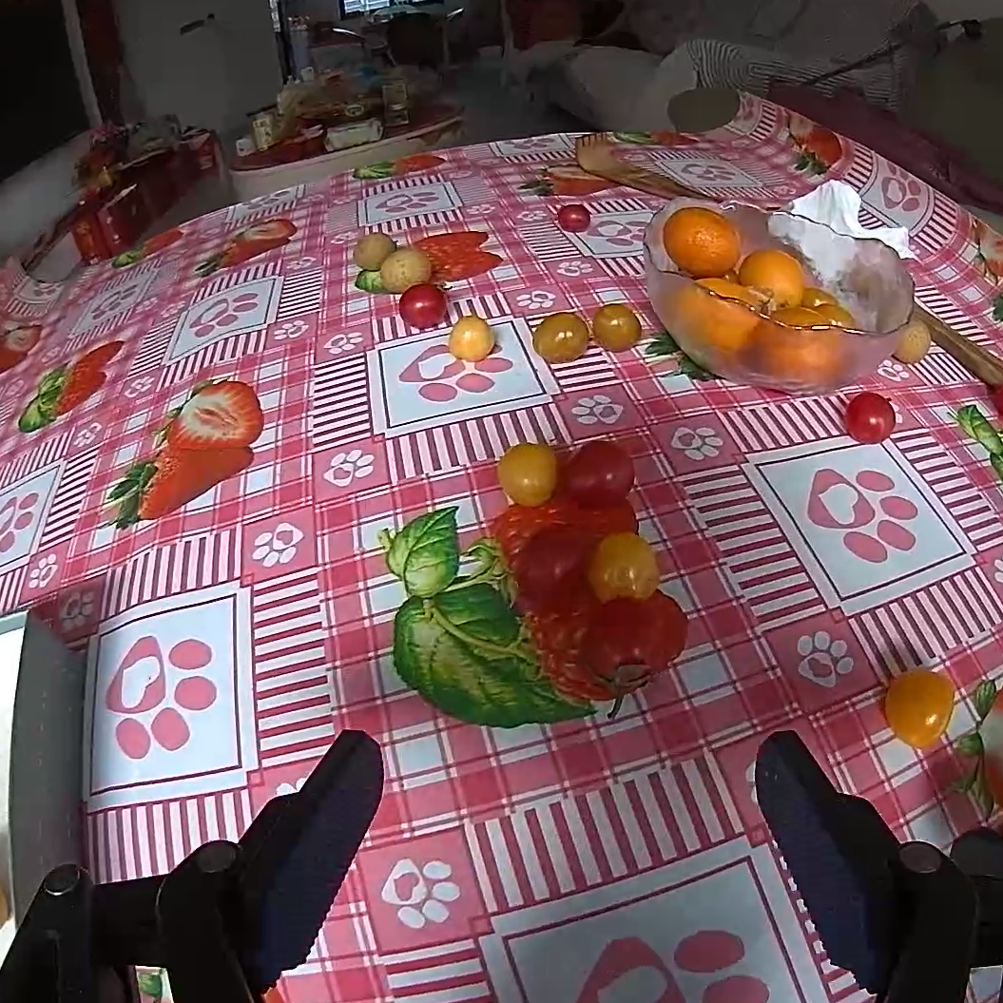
Question: Turning the image 90 degrees counterclockwise, in which half would the orange fruit at (703,242) land, bottom or top?
Answer: top

Question: Would pulling the red cherry tomato at (597,474) toward the small red stemmed fruit at (422,306) mean dragging it to the right in the image?
Answer: no

Question: If the robot exchanged the positions of the small red stemmed fruit at (422,306) and the red cherry tomato at (597,474), would the small red stemmed fruit at (422,306) appear on the left or right of the red cherry tomato at (597,474)?
Answer: right

Question: Want the orange fruit at (703,242) closer to the image centre? Push it from which side, right or left?
Answer: right

Question: If a horizontal line swept up the image from its bottom edge, which would it touch first, the red cherry tomato at (597,474) or the orange fruit at (703,242)?
Answer: the red cherry tomato

